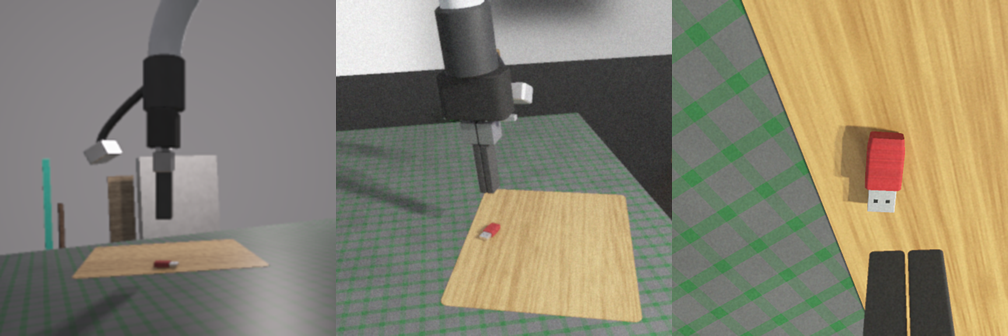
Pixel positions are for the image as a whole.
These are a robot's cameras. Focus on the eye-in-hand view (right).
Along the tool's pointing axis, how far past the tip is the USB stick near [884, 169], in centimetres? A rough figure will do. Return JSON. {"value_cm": 6}
